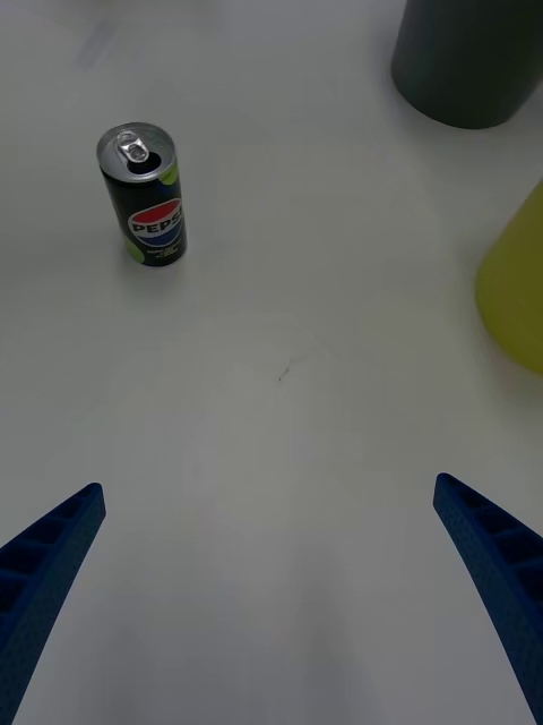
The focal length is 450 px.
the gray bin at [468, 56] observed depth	0.41 metres
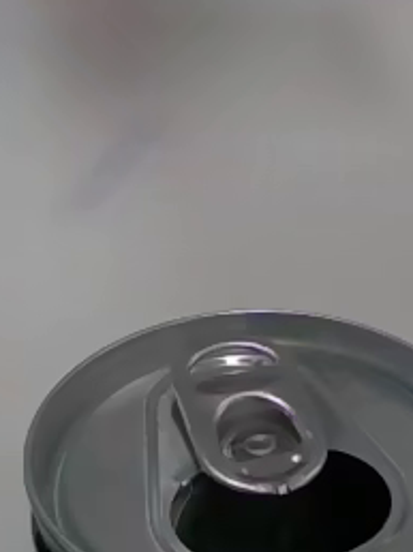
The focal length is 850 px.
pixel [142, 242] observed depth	0.32 metres
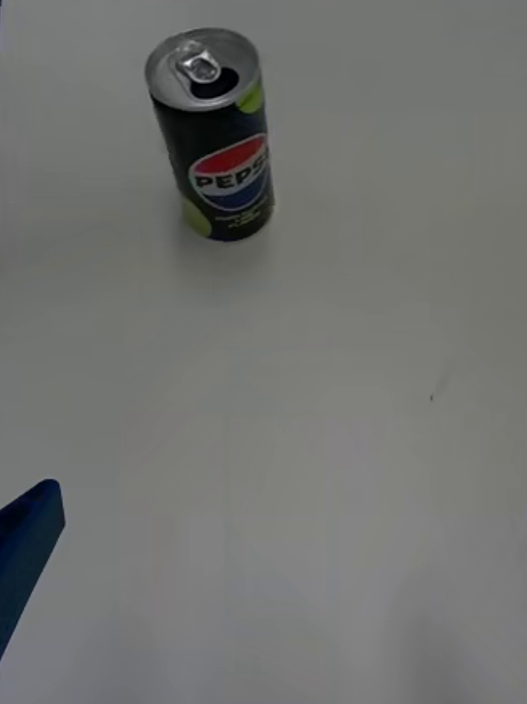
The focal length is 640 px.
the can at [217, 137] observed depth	0.28 metres
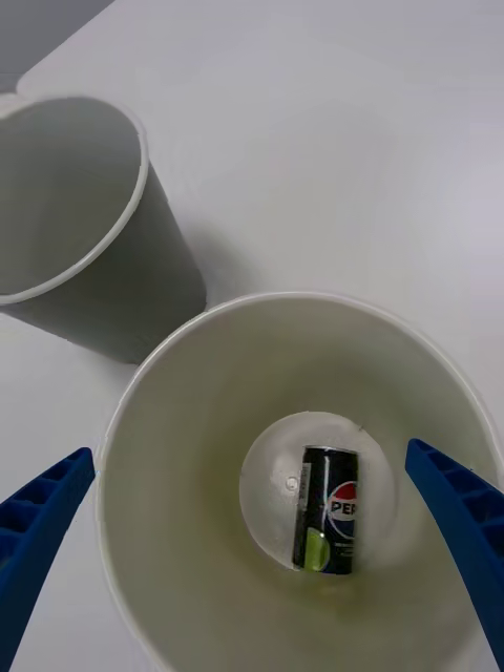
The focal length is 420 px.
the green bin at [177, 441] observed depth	0.29 metres
